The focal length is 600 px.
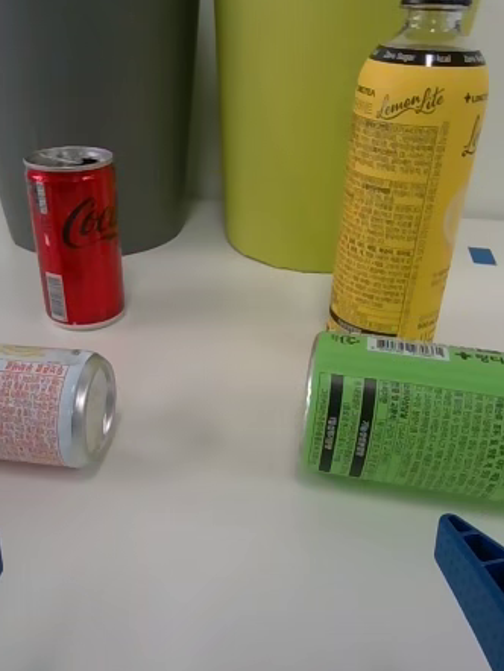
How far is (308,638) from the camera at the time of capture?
0.663 feet

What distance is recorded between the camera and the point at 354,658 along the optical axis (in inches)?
7.75

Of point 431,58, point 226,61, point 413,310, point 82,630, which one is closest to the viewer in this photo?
point 82,630

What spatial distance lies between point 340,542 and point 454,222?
176 mm

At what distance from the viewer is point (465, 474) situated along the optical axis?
23.9cm

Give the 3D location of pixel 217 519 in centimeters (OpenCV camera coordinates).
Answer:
(-1.4, 7.8, 24.8)

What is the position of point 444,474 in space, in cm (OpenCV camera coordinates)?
(7.7, 5.6, 24.2)

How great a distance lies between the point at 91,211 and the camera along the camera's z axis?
0.347m

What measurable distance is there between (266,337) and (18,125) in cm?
24.1

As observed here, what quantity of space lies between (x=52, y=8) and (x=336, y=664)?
1.313 ft

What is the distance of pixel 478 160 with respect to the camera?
23.25 inches

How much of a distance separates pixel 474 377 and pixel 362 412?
0.047m

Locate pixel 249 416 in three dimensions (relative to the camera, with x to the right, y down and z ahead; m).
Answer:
(-0.001, 0.043, 0.311)

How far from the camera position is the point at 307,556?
0.234 meters

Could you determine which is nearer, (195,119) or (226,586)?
(226,586)

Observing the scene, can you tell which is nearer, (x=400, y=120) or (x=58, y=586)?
(x=58, y=586)

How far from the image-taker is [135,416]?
30.5cm

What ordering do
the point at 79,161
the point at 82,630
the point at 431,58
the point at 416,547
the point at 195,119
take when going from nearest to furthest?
the point at 82,630 → the point at 416,547 → the point at 431,58 → the point at 79,161 → the point at 195,119

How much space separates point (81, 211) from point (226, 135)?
164 mm

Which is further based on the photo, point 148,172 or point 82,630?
point 148,172

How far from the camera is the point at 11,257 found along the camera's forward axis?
0.479m

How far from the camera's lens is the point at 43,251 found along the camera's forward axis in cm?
35.6

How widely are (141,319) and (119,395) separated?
8.8 centimetres
